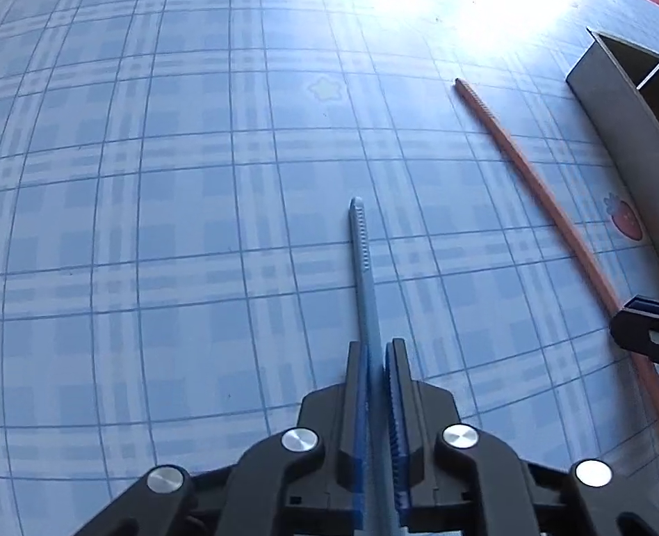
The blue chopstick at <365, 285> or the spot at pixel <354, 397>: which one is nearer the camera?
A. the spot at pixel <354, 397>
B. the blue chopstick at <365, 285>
A
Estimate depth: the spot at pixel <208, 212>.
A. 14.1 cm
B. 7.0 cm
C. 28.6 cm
A
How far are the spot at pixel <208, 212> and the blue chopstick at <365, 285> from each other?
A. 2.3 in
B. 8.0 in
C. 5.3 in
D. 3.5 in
A
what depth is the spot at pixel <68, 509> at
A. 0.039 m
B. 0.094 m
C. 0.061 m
B
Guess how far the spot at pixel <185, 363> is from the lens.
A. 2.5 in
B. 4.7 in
B
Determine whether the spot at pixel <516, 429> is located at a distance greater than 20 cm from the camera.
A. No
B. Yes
A
